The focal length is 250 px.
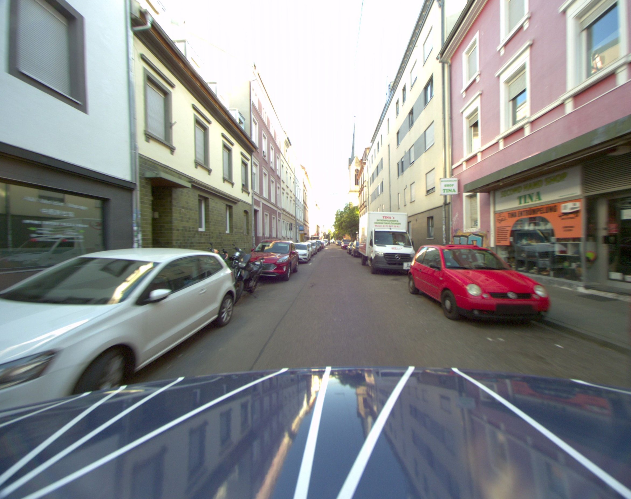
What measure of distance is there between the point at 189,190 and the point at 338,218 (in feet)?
189

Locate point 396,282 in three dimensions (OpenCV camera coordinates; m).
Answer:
(3.28, 1.30, 9.68)

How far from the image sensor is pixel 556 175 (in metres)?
6.15

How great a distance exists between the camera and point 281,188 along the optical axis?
27.6 metres

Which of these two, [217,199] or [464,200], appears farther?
[217,199]

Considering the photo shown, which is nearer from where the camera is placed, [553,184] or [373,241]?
[553,184]

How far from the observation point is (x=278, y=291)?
886cm

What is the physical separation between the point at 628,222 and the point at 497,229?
3.73 metres

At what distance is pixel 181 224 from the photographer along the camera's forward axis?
965cm

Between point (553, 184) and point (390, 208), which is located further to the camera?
point (390, 208)

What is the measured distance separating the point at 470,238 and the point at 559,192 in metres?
4.29

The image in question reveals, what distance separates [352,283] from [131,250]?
717 cm

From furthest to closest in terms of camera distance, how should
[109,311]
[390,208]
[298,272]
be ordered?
[390,208] > [298,272] > [109,311]

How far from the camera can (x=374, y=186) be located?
34.7 metres

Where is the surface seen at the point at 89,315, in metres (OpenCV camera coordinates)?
(-2.27, 0.66, 2.63)

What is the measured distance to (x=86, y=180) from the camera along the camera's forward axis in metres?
5.84

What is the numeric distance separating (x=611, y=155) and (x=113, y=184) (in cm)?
1129

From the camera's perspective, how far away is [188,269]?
4.09m

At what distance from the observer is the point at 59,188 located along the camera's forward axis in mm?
5450

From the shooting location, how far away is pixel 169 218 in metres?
9.05

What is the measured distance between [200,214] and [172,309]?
9328 millimetres

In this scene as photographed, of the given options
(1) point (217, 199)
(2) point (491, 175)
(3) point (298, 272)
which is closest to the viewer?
(2) point (491, 175)

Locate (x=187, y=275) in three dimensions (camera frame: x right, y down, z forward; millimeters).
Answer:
(-1989, 410, 3980)
